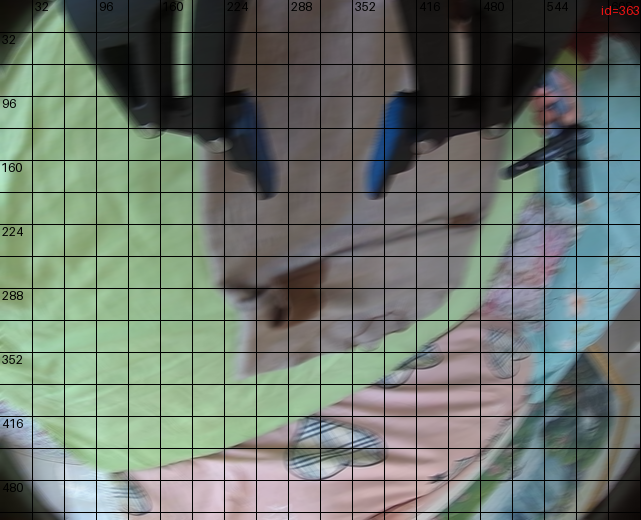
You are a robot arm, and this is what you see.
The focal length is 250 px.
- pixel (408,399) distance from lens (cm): 49.8
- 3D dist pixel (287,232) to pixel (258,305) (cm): 7.1
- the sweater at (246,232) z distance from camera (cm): 18.2
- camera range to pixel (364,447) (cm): 42.0
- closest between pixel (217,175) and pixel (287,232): pixel (217,175)
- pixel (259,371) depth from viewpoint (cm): 30.5
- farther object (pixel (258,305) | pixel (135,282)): pixel (258,305)
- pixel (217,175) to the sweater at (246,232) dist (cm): 5.3
